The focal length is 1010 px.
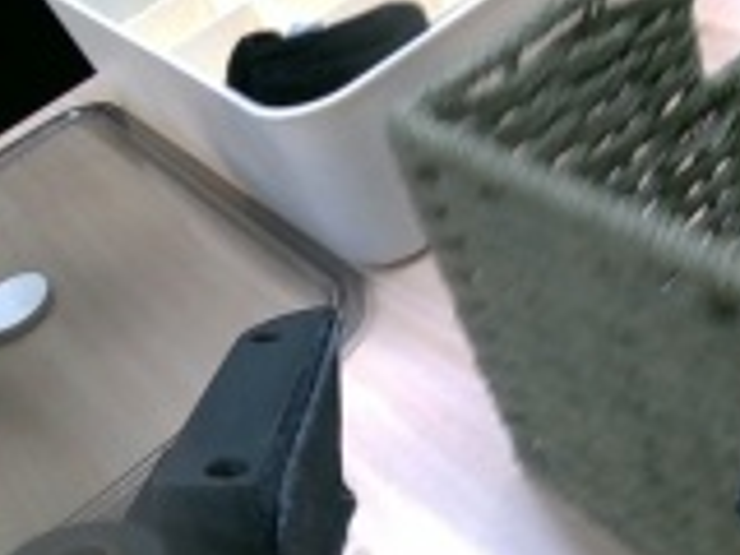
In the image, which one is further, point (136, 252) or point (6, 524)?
point (136, 252)

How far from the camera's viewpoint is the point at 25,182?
532 mm

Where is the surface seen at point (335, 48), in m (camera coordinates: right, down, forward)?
(-0.010, -0.075, 0.334)

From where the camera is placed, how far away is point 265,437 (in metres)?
0.079

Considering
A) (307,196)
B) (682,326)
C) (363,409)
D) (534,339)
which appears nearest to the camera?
(682,326)

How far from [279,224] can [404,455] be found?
141mm

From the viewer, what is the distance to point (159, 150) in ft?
1.646

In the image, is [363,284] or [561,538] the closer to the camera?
[561,538]

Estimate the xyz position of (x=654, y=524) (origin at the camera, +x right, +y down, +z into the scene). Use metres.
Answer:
(0.066, 0.057, 0.226)

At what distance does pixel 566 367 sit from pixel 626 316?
0.037m

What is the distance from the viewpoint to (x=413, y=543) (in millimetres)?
275

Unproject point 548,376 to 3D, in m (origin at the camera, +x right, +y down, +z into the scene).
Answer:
(0.041, 0.023, 0.225)

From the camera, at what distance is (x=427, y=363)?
1.069ft

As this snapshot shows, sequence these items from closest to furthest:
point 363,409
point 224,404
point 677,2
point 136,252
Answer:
1. point 224,404
2. point 677,2
3. point 363,409
4. point 136,252

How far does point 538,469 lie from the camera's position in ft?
0.888

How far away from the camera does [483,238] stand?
207 millimetres

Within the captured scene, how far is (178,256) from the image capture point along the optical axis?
425mm

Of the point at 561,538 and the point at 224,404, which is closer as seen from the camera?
the point at 224,404

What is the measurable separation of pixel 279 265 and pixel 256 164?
0.040 metres

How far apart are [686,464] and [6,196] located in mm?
421

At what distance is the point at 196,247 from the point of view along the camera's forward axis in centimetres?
42.4

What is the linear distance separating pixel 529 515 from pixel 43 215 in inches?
12.56

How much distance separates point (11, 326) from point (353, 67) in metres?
0.190
